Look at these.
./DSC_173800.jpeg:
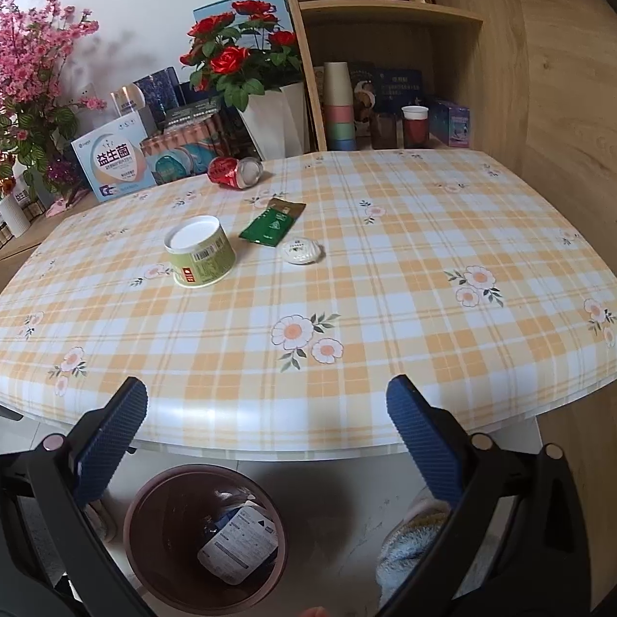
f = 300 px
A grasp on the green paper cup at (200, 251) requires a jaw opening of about 7.5 cm.
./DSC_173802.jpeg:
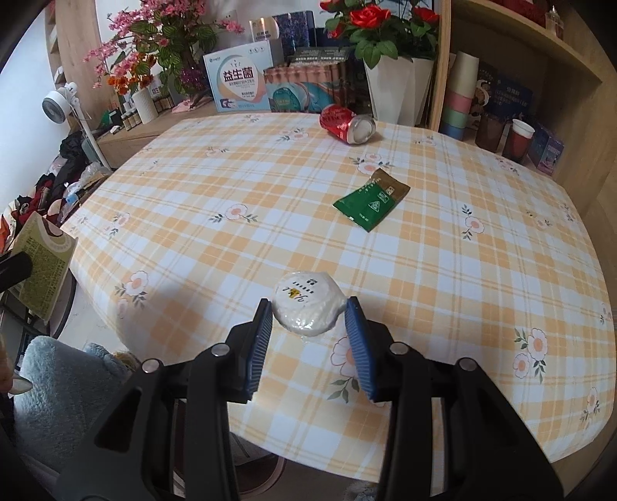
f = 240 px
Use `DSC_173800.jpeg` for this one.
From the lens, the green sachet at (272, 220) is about 39.7 cm away.
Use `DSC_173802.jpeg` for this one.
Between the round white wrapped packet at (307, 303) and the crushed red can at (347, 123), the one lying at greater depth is the crushed red can.
